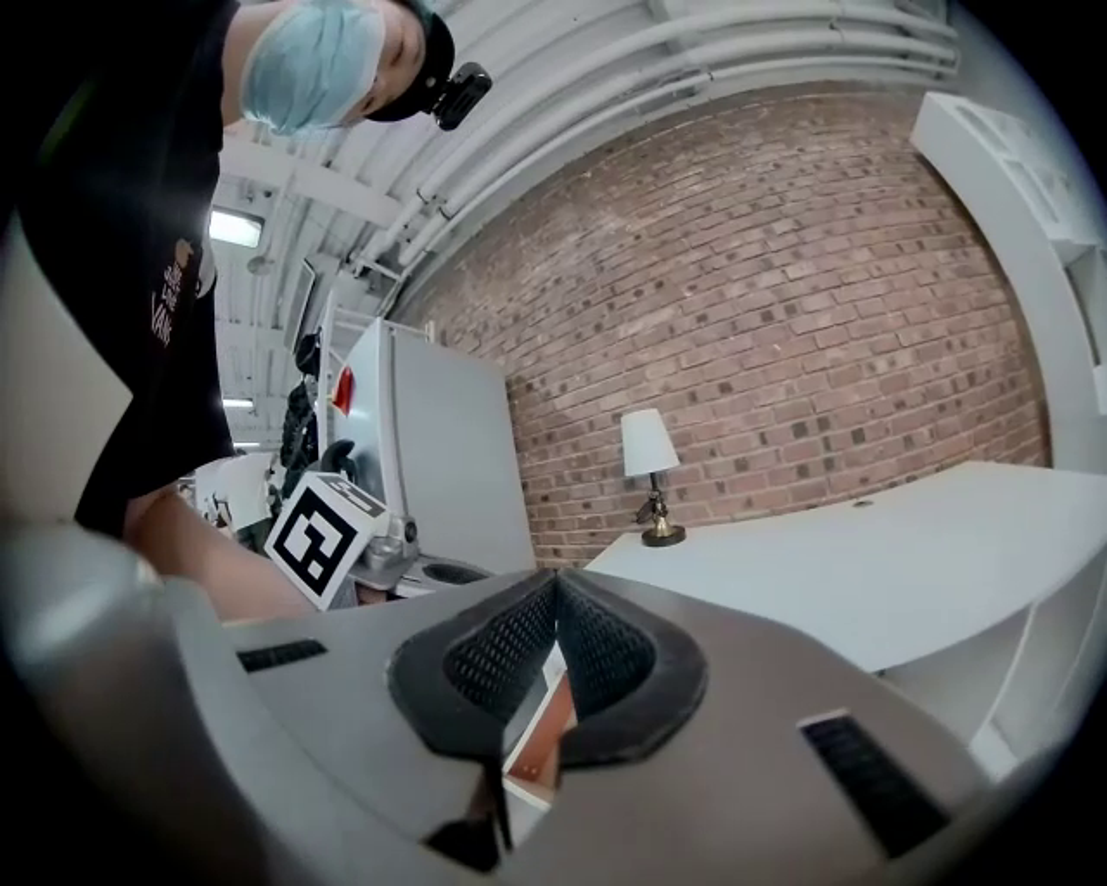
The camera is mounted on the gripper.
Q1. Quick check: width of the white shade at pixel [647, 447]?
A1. 13 cm

